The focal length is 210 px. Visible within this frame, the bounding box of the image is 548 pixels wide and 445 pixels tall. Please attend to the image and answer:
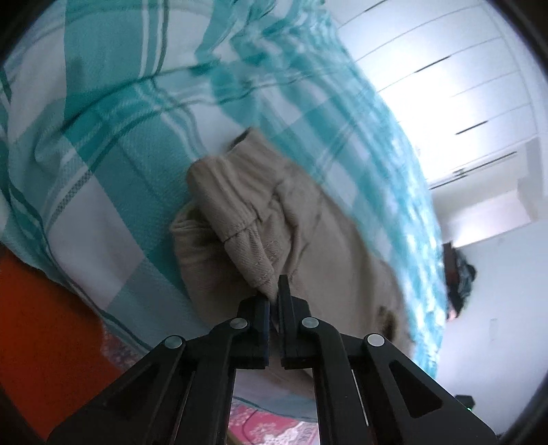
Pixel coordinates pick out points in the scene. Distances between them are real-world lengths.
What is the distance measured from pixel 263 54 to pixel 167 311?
0.455 metres

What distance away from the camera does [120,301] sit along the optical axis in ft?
0.388

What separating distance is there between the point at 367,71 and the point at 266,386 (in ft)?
7.843

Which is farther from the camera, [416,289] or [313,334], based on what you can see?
[416,289]

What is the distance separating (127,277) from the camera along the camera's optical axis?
120mm

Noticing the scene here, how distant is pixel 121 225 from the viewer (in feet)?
0.366

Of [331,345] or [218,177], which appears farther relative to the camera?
[218,177]

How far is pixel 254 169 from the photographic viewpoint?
155 millimetres

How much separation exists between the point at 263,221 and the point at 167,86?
145 mm

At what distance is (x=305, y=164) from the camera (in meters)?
0.283

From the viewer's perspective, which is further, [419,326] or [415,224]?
[415,224]

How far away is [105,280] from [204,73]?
0.226m

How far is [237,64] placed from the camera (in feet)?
0.858

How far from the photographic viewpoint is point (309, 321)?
0.252 ft

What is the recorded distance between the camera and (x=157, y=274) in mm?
123

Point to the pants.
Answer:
(247, 226)

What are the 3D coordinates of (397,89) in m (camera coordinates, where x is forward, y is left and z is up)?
(1.513, -1.272, 1.381)

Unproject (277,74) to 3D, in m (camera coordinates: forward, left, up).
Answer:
(0.323, -0.011, 0.287)

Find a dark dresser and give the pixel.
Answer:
(459, 274)
